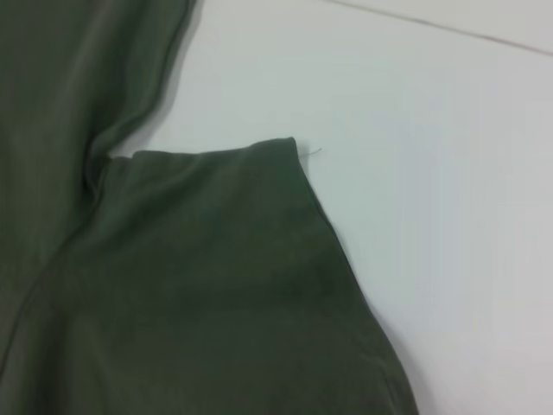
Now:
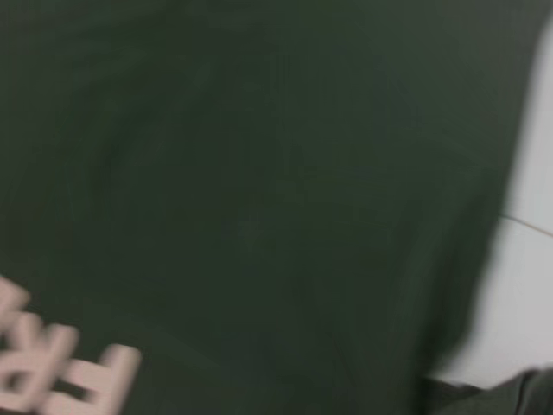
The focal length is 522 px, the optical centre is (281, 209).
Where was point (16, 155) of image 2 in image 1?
out of view
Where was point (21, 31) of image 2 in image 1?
out of view
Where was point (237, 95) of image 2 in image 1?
out of view
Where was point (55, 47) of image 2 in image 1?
out of view
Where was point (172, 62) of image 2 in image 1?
out of view
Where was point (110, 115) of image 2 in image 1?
out of view
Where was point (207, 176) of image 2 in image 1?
out of view
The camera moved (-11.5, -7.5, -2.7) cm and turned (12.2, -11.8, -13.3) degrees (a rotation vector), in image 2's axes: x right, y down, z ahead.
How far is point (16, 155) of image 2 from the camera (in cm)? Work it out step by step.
Same point in image 1: out of view, so can't triangulate
Estimated depth ≈ 36.2 cm
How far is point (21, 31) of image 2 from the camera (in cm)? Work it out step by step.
Same point in image 1: out of view, so can't triangulate
Estimated depth ≈ 43.4 cm
